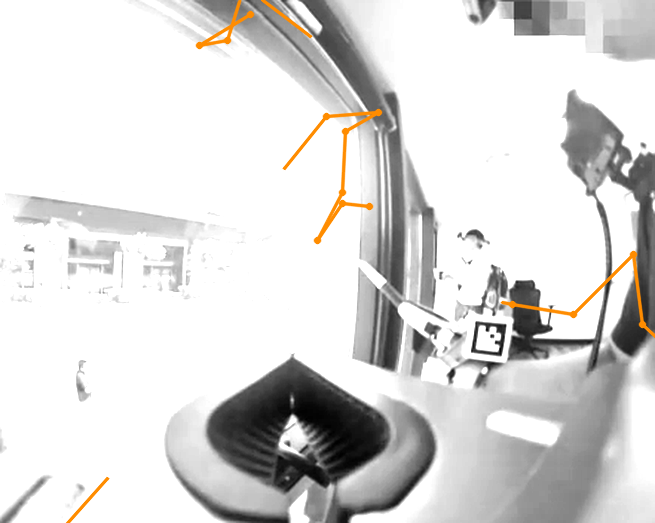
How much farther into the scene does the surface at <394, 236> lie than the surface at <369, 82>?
~0.206 m
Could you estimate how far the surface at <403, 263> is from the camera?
~0.598 m
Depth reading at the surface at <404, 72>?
~0.477 m
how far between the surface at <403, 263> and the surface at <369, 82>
~0.440 m
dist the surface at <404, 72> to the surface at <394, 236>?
~0.445 m
